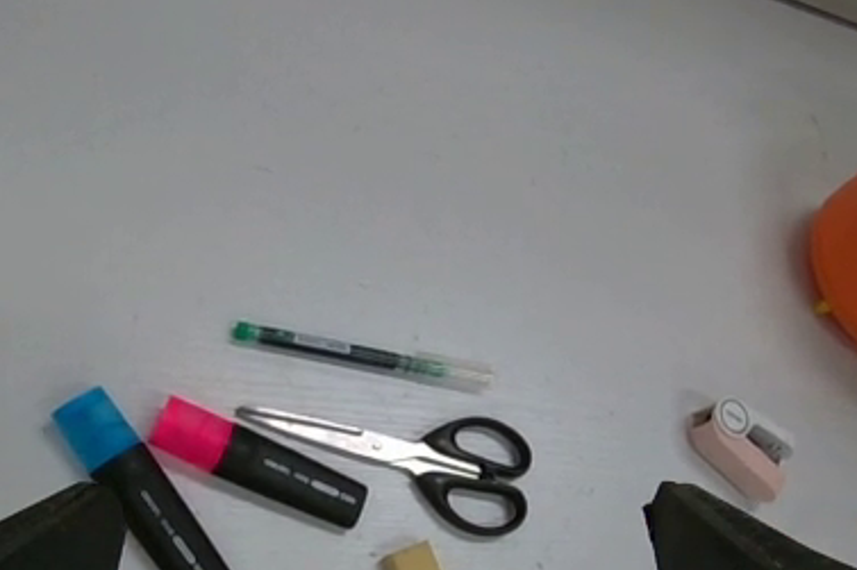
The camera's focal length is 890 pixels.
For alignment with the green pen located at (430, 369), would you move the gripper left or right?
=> Confirmed: right.
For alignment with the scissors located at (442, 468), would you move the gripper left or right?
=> Confirmed: right.
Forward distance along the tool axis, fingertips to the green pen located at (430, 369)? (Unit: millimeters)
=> That'd be 233 millimeters.
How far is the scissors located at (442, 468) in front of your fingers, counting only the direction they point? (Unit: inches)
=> 7.2 inches in the pointing direction.
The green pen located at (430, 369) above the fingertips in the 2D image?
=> Yes.
